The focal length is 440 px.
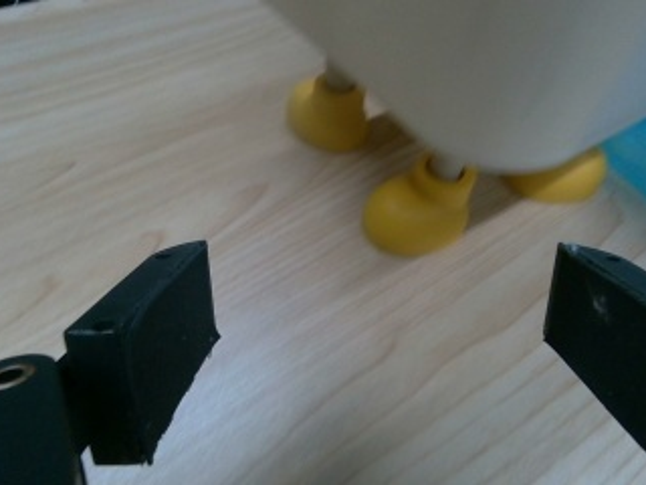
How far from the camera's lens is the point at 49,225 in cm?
18.7

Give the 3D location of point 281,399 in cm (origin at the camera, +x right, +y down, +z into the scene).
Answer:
(-1.3, 5.1, 14.3)

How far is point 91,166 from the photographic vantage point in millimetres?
208

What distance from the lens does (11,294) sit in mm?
167

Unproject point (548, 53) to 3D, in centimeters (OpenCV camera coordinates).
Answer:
(4.8, -4.0, 9.1)

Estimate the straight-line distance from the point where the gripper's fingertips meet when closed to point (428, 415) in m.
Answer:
0.06

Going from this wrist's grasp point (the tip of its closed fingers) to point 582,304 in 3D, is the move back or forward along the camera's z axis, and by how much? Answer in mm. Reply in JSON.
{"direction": "back", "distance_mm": 30}

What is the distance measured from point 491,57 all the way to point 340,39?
2.19 inches

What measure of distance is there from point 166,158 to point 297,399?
0.13 m

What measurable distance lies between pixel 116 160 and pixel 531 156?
182 millimetres

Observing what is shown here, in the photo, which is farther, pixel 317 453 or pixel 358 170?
pixel 358 170

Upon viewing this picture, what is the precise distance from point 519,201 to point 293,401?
0.14 m

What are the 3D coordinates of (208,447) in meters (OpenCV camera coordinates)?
(-0.035, 0.063, 0.134)

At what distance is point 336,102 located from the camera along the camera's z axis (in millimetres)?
206

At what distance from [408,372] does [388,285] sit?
3.5 centimetres

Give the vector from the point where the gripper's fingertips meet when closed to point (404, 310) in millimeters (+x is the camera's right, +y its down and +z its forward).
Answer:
(18, 18, 51)

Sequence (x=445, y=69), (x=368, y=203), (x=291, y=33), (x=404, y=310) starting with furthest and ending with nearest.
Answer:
(x=291, y=33), (x=368, y=203), (x=404, y=310), (x=445, y=69)

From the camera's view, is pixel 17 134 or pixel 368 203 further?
pixel 17 134

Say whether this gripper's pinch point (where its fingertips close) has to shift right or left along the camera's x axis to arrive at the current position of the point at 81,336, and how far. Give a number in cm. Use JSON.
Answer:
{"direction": "left", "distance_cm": 4.8}

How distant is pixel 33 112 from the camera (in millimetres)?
232

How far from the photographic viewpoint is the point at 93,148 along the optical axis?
0.708ft

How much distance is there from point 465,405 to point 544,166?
0.260ft

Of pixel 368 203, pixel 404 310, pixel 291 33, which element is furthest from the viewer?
pixel 291 33

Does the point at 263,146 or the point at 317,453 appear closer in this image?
the point at 317,453

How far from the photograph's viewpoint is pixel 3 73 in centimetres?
25.2

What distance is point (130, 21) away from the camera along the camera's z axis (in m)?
0.29

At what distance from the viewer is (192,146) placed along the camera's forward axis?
0.714 ft
